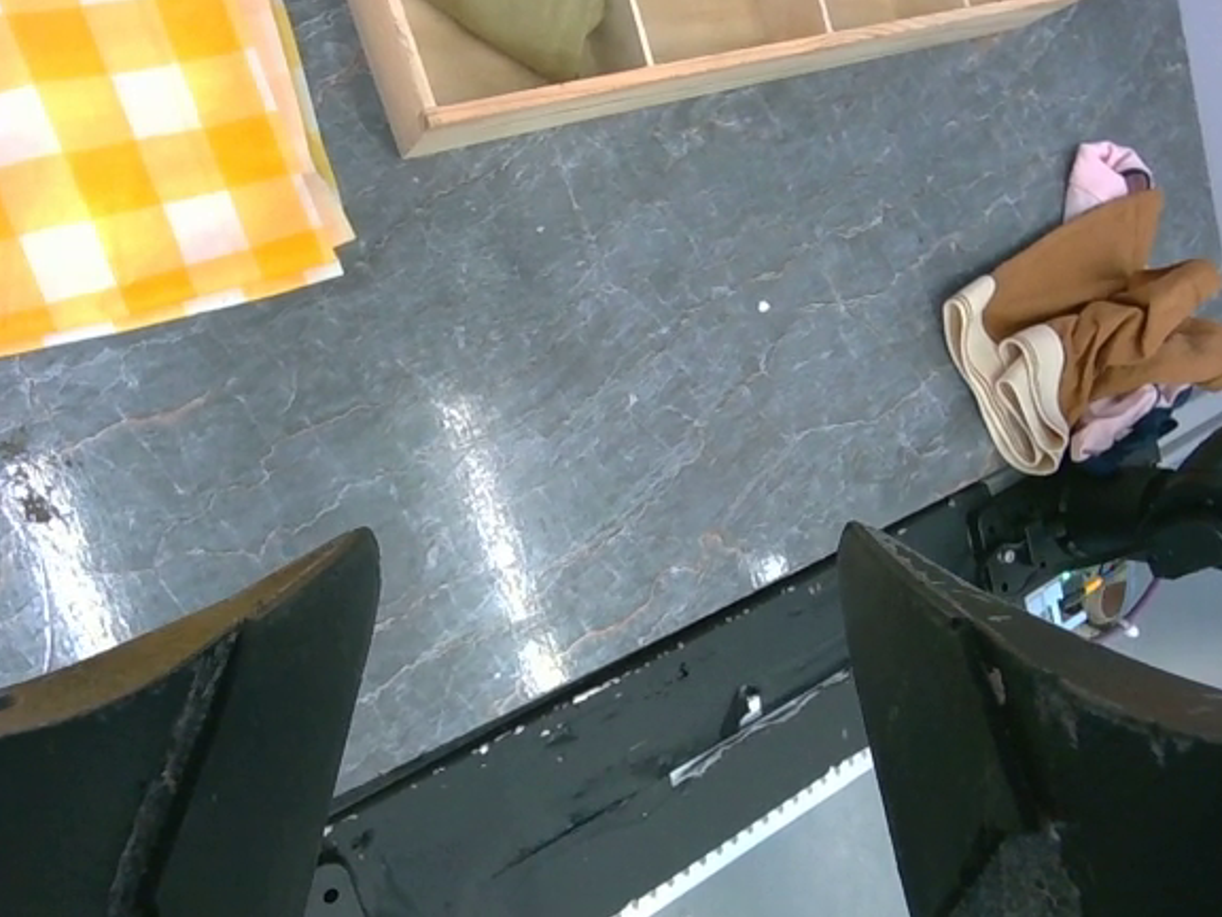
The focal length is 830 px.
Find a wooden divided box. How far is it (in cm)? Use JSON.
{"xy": [720, 3], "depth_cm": 44.8}
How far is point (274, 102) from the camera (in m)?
0.345
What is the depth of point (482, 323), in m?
0.394
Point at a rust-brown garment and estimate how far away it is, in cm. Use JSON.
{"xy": [1074, 323], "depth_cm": 54.0}
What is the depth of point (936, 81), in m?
0.526
